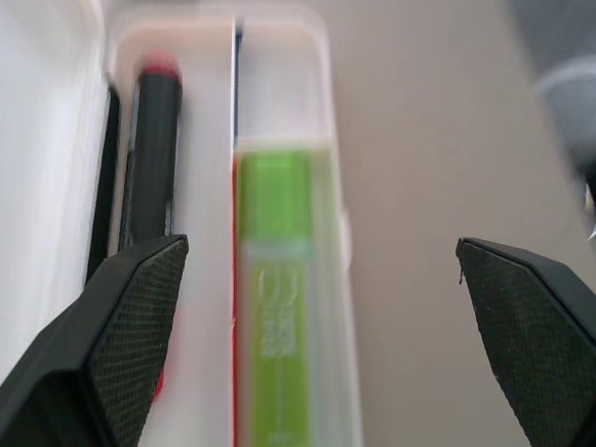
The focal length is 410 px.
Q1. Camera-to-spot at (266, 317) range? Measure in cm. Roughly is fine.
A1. about 13cm

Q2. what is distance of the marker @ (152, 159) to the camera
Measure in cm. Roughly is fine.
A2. about 15cm

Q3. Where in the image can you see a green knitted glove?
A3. no green knitted glove in view

